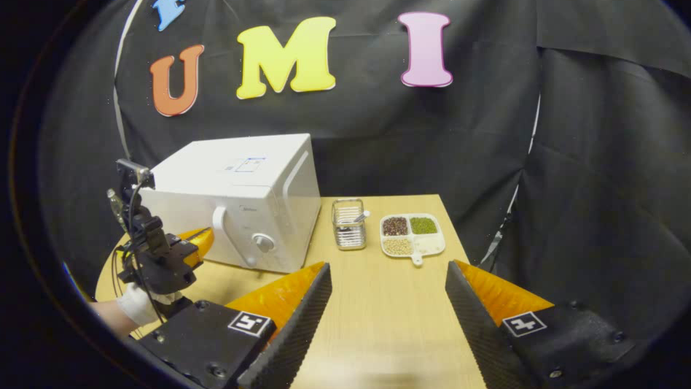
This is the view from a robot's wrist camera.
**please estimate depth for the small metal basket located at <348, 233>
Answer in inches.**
About 22.5 inches.

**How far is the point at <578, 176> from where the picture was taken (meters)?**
0.453 meters from the camera.

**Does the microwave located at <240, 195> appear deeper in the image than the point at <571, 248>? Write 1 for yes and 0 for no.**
0

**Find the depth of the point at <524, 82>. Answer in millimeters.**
The depth is 548 millimeters.

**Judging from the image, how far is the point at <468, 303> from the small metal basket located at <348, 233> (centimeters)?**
Approximately 48.1 centimeters.

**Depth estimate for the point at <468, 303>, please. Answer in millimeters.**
Depth: 95 millimeters.

